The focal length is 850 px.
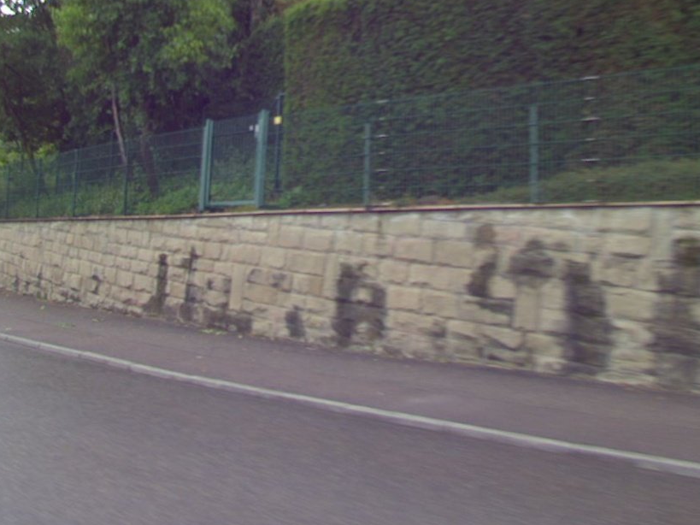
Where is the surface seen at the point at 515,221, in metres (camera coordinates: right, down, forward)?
(1.73, -0.44, 9.16)

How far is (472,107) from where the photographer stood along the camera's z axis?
10.0m

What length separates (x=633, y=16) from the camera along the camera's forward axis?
893cm

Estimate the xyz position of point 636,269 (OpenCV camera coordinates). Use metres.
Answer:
(2.72, 0.05, 8.43)

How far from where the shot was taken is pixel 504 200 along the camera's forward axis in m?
9.56

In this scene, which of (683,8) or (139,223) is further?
(139,223)

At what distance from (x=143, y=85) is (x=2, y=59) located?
8.04 meters

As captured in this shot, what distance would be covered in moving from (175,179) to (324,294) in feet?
19.4

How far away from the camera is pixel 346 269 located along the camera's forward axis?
1051cm

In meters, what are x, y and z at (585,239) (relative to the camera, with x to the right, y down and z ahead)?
(2.33, -0.23, 8.74)

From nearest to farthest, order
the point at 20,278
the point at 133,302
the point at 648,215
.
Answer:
the point at 648,215 → the point at 133,302 → the point at 20,278

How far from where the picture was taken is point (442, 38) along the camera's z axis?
10150 millimetres

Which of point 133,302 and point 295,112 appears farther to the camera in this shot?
point 133,302

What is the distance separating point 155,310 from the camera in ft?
43.4

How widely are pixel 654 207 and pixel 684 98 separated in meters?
1.26

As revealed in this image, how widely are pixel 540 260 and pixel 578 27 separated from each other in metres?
2.54

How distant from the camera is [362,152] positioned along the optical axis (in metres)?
11.0

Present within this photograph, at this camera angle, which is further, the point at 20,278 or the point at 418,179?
the point at 20,278

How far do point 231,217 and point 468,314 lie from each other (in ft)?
13.4

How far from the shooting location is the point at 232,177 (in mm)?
13865

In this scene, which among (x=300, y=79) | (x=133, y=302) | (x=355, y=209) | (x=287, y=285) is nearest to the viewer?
(x=355, y=209)

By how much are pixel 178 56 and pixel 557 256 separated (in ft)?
22.6

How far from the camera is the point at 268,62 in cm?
1503
